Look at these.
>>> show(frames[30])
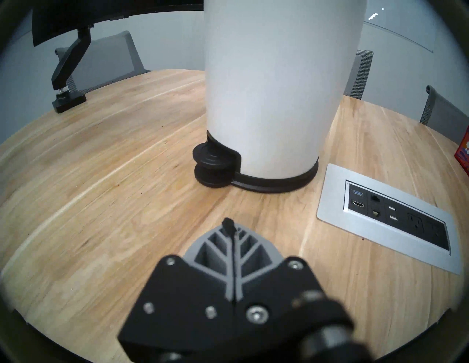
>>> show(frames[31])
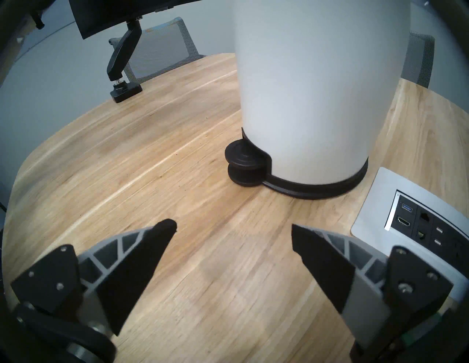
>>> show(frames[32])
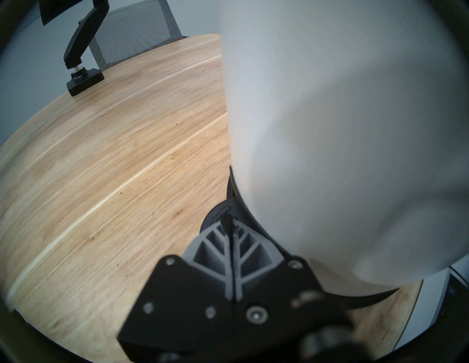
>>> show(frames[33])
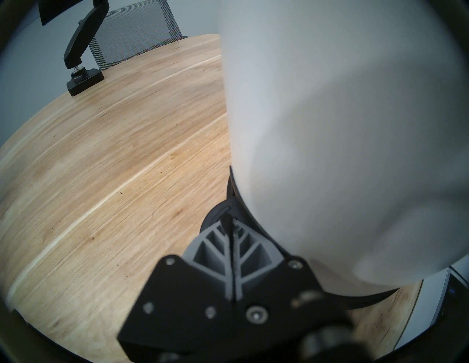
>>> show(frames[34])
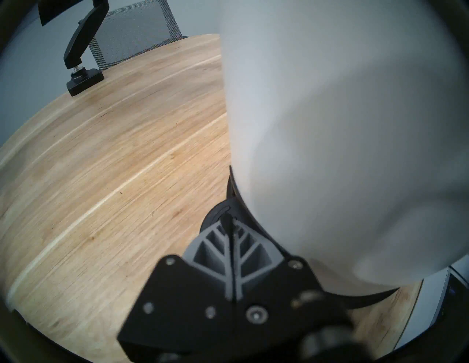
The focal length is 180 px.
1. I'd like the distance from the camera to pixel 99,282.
11.8 cm.
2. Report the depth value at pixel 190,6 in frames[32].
70.7 cm.
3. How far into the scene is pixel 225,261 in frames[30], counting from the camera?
7.5 cm.
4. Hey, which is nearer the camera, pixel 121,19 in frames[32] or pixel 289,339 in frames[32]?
Pixel 289,339 in frames[32].
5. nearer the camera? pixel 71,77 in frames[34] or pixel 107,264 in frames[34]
Pixel 107,264 in frames[34].
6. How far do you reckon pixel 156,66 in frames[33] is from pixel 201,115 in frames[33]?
28.2 cm.
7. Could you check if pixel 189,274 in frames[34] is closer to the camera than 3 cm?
No.
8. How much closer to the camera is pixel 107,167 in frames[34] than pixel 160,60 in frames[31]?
71.7 cm.
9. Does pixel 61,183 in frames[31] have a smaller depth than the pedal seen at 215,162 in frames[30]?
No.
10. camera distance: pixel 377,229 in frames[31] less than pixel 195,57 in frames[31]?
Yes.
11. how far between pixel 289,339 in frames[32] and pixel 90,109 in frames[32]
43.1 cm.
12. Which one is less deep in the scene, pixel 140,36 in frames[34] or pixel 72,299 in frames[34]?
Pixel 72,299 in frames[34].
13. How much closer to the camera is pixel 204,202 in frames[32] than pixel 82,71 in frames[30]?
55.0 cm.
